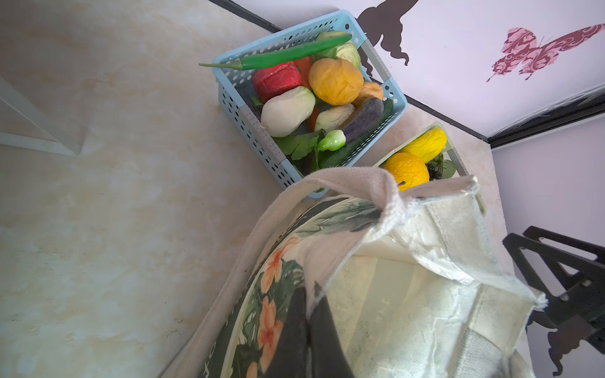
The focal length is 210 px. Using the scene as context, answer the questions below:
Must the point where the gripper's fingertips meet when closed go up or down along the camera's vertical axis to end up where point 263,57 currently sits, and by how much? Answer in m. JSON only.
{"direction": "up", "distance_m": 0.203}

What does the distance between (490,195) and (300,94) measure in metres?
0.661

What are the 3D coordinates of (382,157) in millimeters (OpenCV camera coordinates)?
(167, -46, 464)

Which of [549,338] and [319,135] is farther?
[549,338]

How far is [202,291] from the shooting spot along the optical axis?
0.266m

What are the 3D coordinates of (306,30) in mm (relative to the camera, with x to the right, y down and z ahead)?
(1, -226, 342)

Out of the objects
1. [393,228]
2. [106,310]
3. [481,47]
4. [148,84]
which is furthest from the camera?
[481,47]

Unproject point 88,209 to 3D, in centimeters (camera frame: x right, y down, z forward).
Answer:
(-24.5, 3.1, 23.7)

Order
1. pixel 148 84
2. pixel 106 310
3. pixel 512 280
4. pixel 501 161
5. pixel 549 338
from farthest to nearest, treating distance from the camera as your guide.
1. pixel 501 161
2. pixel 549 338
3. pixel 148 84
4. pixel 106 310
5. pixel 512 280

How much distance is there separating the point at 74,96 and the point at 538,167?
105.8 centimetres

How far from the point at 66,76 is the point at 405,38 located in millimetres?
575

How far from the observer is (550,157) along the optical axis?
61.9cm

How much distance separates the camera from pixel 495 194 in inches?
25.27

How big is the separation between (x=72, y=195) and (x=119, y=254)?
3.07 inches

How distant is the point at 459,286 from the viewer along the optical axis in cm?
18.3

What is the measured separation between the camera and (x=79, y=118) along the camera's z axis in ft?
0.826

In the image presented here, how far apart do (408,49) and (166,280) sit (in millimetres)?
606

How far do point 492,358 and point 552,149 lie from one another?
74.8 cm

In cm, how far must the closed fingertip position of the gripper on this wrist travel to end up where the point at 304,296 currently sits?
1.5

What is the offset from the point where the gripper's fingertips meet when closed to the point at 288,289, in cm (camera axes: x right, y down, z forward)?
(-0.7, -0.4, 0.1)

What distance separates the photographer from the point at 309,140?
11.58 inches

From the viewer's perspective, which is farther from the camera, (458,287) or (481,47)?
(481,47)

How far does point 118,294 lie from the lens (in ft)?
0.762

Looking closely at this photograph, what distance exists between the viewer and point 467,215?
0.141 meters

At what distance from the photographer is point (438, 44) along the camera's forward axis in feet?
1.543

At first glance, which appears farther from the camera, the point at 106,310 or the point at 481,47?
the point at 481,47

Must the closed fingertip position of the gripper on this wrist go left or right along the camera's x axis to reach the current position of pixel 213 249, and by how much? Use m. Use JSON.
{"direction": "left", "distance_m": 0.123}
